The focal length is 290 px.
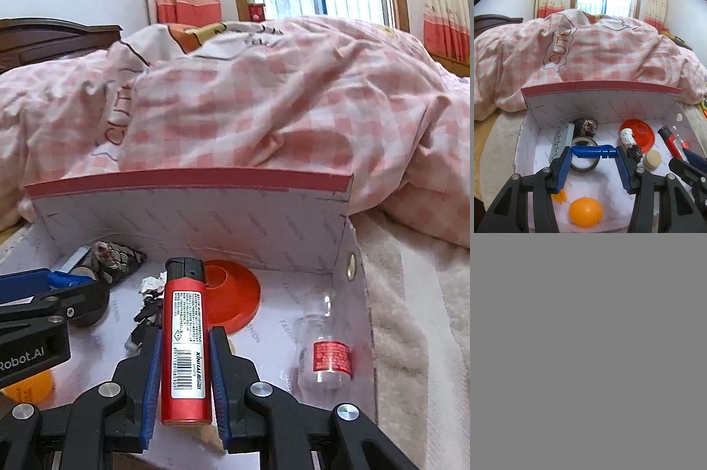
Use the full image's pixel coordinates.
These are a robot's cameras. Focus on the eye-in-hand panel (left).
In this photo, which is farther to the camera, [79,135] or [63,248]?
[79,135]

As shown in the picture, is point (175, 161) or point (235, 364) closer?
point (235, 364)

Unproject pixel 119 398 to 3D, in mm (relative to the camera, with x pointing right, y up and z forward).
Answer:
(-30, -45, 64)

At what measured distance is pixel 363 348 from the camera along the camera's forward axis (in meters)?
0.131

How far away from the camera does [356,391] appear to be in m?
0.122

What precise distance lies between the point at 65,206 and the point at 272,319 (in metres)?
0.199

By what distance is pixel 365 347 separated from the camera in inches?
5.08

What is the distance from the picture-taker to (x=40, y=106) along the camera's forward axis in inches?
11.23

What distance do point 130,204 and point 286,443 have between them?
0.200 metres

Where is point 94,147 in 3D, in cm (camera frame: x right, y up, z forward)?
(-17.5, 11.6, 32.1)

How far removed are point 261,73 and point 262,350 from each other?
0.254 m

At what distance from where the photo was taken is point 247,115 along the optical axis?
0.260 metres

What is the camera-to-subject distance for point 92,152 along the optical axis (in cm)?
31.6

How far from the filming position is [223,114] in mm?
265

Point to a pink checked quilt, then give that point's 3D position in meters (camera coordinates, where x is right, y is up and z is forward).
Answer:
(280, 114), at (0.045, 0.112, 0.246)

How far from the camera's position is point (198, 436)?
5.21 inches

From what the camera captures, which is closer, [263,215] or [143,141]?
[263,215]

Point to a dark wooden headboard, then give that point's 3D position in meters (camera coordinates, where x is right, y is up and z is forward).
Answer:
(1, 62), at (-0.978, 0.829, 0.773)

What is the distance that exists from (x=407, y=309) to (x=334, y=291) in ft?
0.207
